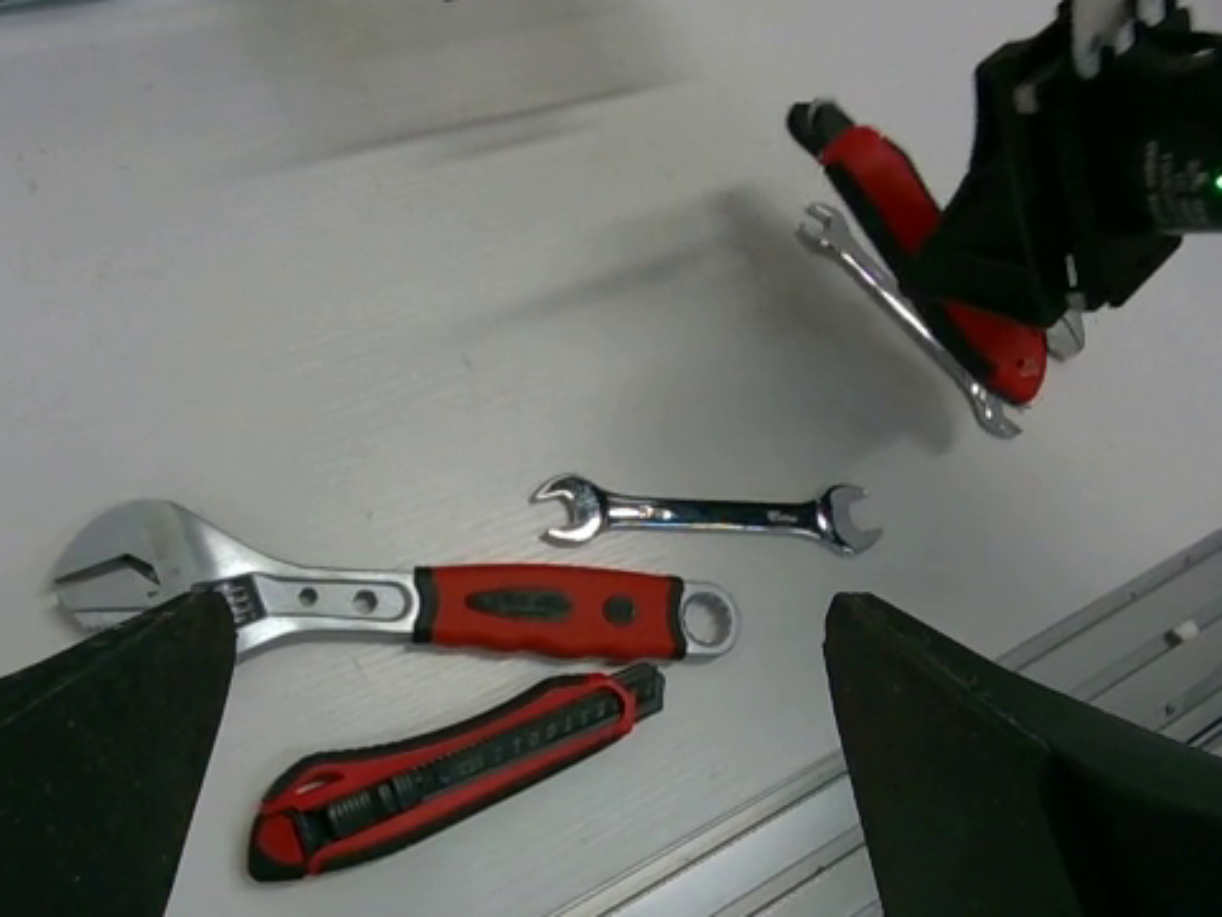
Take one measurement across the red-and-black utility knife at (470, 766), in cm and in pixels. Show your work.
Physical size ≈ 15.3 cm
Edge pixels: (249, 837), (661, 706)
Size in the image = √((661 − 249)² + (837 − 706)²) = 432 px
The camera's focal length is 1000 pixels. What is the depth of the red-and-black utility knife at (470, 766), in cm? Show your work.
Depth = focal length × physical size ÷ size in the image = 1000 × 15.3 ÷ 432 = 35.4 cm
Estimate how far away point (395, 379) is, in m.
0.398
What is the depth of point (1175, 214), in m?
0.313
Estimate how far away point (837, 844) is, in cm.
39.3
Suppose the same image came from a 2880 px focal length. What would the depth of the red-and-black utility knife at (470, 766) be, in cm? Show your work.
Depth = focal length × physical size ÷ size in the image = 2880 × 15.3 ÷ 432 = 102.0 cm
